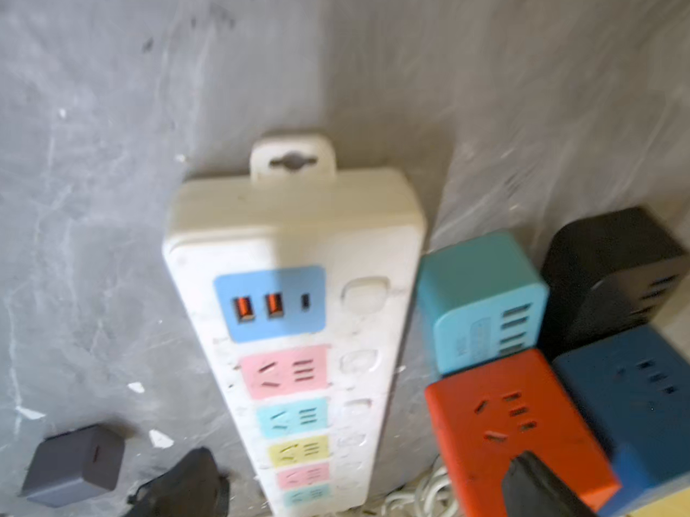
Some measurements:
> What distance is pixel (180, 96) from the camera at in m? Return JSON.
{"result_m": 0.098}
> Give the depth of pixel (51, 63) relative to the camera. Measure in m. Return JSON.
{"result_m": 0.089}
> How far into the scene is pixel (525, 516), counting from the camera in m? Return JSON.
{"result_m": 0.079}
> Tell me the distance from the viewpoint to pixel (383, 130). Measure in m. Return JSON.
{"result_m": 0.116}
> Estimate the camera's range to pixel (235, 163). Measure in m. Return JSON.
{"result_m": 0.112}
> What distance is there between pixel (180, 96) and pixel (184, 273) in m? Return JSON.
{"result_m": 0.044}
